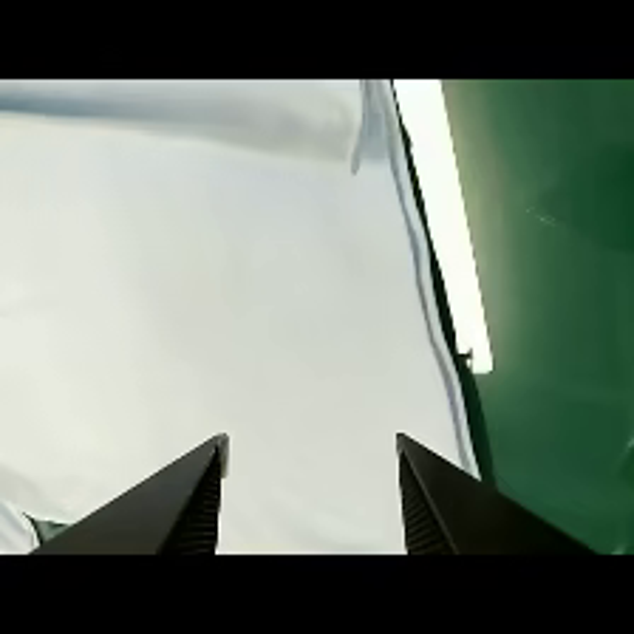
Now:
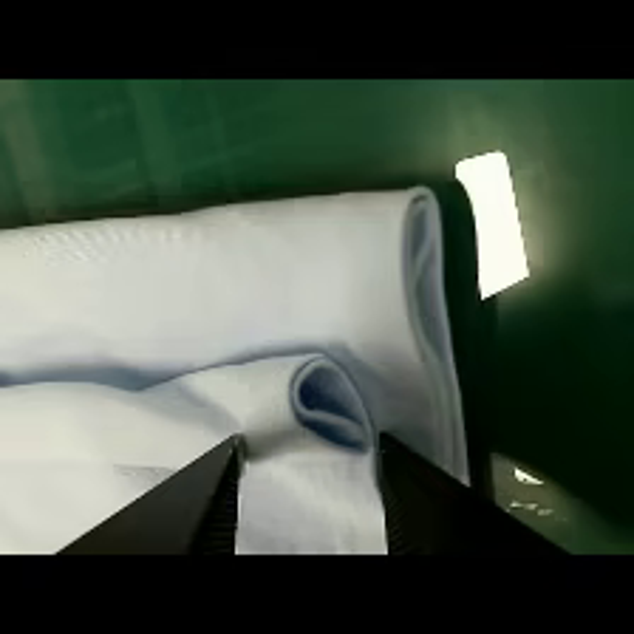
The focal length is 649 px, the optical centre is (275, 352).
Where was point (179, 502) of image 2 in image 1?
on the gripper
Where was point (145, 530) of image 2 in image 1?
on the gripper
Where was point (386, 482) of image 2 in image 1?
on the gripper
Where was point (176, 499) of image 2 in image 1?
on the gripper
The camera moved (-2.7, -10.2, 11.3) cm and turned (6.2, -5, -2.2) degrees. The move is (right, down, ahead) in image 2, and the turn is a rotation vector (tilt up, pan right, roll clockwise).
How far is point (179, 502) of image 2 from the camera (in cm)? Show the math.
Match in image 1: it moves with the camera, so can't triangulate
Depth ≈ 12.5 cm
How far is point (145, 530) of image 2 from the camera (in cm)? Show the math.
Match in image 1: it moves with the camera, so can't triangulate
Depth ≈ 11.3 cm
